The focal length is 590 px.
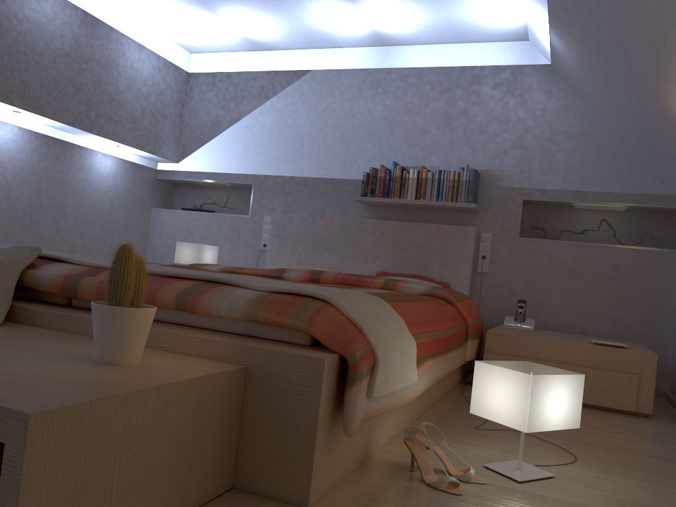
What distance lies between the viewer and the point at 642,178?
3912mm

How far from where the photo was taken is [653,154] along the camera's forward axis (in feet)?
11.8

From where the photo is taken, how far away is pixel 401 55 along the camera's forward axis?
4587 mm

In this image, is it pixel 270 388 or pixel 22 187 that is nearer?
pixel 270 388

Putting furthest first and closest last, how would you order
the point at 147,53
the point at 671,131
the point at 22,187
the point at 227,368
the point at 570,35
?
the point at 147,53
the point at 22,187
the point at 570,35
the point at 671,131
the point at 227,368

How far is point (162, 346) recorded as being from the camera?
5.15 ft

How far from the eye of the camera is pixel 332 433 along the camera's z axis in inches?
58.7

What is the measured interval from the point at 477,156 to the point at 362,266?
1.19 m

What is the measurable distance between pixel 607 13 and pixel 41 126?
3668 millimetres

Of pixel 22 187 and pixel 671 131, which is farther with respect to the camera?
pixel 22 187

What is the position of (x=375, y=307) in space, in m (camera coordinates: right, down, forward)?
(0.12, 0.17, 1.84)

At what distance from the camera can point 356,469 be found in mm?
1704

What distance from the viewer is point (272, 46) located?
4912 millimetres

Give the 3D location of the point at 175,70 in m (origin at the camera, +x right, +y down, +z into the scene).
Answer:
(-1.42, -1.60, 5.13)

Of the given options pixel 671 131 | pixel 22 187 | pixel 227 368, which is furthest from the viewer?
pixel 22 187

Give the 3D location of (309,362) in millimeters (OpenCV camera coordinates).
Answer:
(-69, 264, 1412)

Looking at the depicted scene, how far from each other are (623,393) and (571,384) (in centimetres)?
146

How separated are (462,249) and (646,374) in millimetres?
1535

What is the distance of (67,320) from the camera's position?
1693mm

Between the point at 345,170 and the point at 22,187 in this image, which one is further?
the point at 345,170

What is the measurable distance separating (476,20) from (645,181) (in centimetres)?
157

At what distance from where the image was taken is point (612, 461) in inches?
82.9

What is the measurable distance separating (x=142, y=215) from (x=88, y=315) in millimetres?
3720
